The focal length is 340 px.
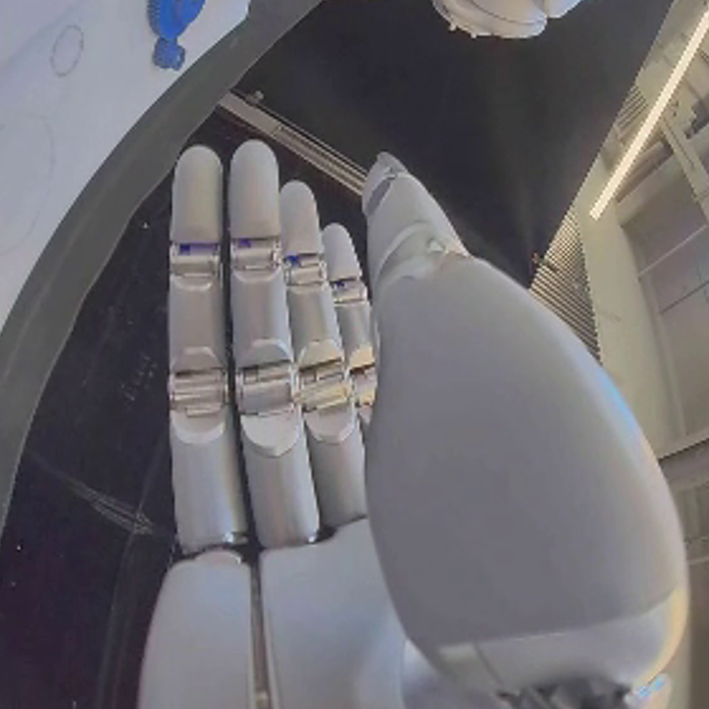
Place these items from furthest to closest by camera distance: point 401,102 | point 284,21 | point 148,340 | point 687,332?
point 687,332 → point 401,102 → point 148,340 → point 284,21

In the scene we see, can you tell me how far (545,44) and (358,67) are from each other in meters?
0.66

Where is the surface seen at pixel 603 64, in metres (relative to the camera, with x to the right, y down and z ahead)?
(0.895, -0.873, 0.845)

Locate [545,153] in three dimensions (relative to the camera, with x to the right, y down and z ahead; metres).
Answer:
(0.712, -0.618, 1.065)

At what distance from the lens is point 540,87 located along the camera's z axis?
3.046 feet

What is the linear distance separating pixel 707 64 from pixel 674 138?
4.143 feet

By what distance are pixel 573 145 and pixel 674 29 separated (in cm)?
285.8

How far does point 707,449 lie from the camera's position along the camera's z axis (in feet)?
3.69

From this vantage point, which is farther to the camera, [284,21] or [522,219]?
[522,219]

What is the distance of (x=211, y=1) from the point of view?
0.24 meters

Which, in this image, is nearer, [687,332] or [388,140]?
[388,140]

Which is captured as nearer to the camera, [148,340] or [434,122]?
[148,340]

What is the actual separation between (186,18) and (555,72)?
124.1 centimetres

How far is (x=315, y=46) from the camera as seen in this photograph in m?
0.88

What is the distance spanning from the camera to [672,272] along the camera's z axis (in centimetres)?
194.4

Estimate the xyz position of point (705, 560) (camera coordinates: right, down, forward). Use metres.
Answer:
(2.171, 1.216, 1.309)

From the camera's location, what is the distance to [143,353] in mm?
766

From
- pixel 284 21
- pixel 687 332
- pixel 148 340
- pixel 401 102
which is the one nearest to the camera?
pixel 284 21

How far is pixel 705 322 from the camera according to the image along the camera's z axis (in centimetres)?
163.8

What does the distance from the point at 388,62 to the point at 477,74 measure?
0.30m

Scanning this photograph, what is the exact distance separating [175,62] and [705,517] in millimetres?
2935

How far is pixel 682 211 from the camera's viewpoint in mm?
1858

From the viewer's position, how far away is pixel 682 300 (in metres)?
1.84
